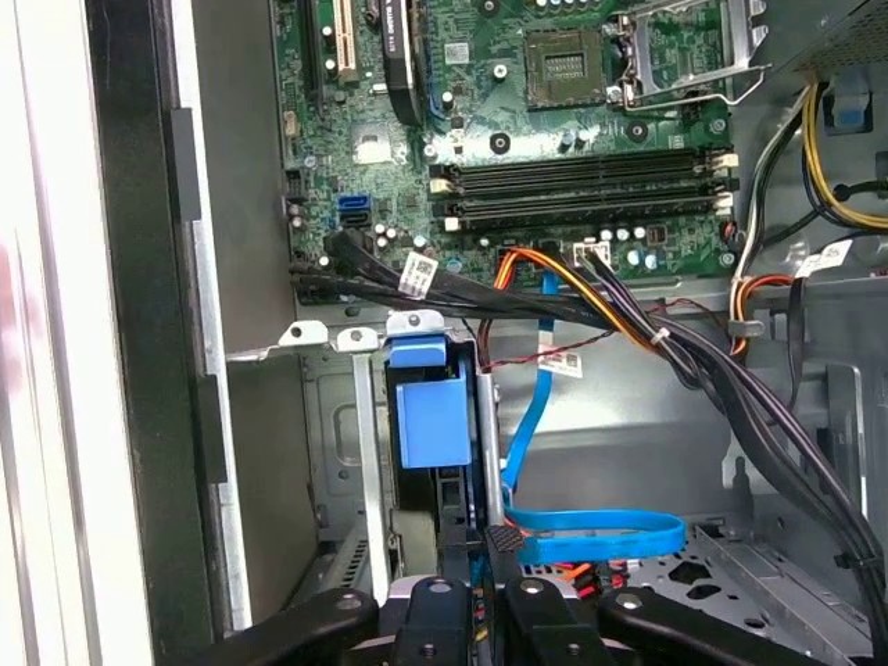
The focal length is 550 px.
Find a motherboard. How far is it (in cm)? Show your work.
Pixel: (458, 131)
Edges: (283, 141), (730, 141)
Span in pixels = 730 - 283 = 447 px
Physical span ≈ 24.4 cm
Distance from the camera = focal length × physical span / span in pixels = 550 × 24.4 / 447 = 30.0 cm
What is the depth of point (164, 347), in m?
0.153
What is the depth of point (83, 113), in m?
0.329
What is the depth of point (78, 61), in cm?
32.8
